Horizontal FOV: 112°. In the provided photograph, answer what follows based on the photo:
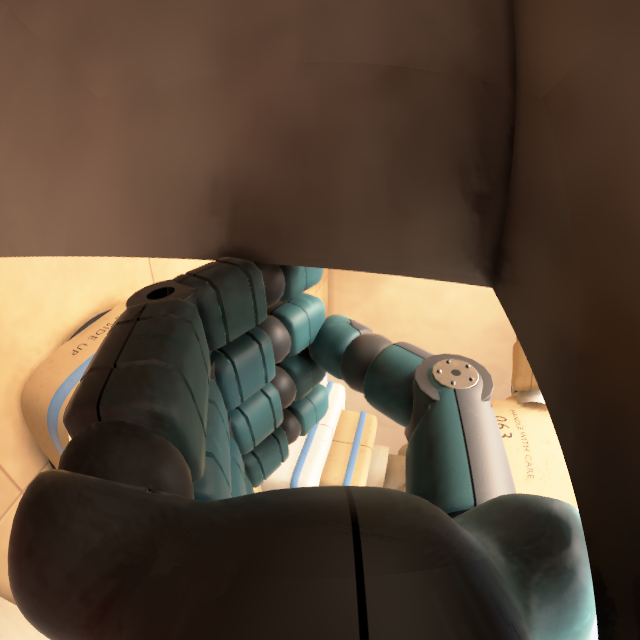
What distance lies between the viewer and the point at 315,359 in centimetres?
16.0

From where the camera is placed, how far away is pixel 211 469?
2.89 inches

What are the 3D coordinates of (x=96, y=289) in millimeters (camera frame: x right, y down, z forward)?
(-503, -69, 619)

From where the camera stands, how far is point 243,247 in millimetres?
122

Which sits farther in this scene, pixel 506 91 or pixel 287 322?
pixel 287 322

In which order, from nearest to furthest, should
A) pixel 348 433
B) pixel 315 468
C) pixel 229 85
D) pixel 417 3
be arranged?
1. pixel 417 3
2. pixel 229 85
3. pixel 315 468
4. pixel 348 433

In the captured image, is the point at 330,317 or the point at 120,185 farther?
the point at 330,317

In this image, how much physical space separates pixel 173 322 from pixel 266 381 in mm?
65

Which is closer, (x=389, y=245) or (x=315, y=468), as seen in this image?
(x=389, y=245)

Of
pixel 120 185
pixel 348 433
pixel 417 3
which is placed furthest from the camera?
pixel 348 433

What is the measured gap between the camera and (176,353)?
2.67 inches

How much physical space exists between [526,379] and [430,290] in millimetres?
2329

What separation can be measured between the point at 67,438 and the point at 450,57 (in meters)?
0.590

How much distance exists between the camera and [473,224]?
0.096m

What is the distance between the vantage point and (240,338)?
124mm

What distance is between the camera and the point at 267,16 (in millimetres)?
76

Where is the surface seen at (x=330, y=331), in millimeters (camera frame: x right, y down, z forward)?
(5, 5, 154)

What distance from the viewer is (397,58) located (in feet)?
0.251

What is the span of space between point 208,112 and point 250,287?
68 mm

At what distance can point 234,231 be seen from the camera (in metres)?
0.120

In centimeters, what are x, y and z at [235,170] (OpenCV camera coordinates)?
(-3.0, -5.4, 10.8)

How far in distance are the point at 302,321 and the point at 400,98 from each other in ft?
0.325

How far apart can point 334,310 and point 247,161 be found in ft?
9.962
